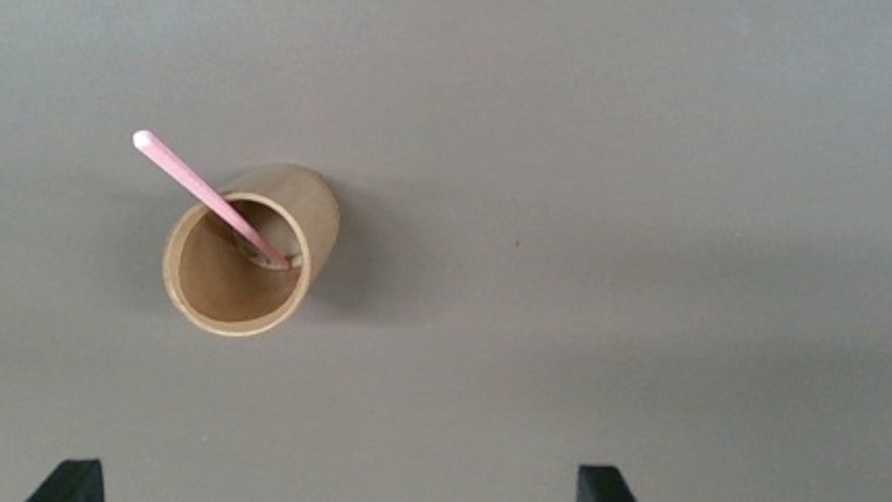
Query: After exchanging the two side halves of this picture, would the left half contain the pink chopstick seen at 237,225?
Result: no
Query: Hit the pink chopstick seen at 237,225 sideways toward the farthest side edge of the frame. Which way is that, right or left?
Result: right
